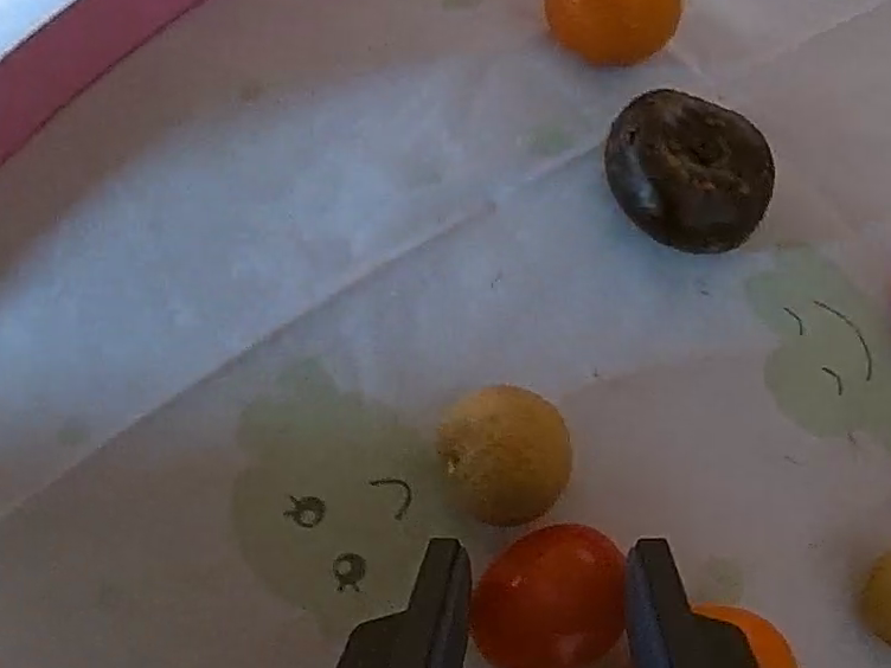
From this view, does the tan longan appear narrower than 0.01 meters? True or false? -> False
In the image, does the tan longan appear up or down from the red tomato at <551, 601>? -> Up
